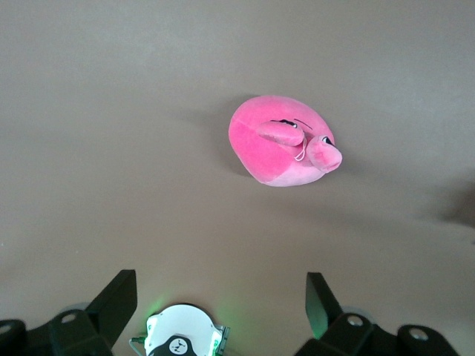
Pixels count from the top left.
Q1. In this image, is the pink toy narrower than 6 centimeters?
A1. No.

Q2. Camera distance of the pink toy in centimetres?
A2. Approximately 37.9 centimeters.

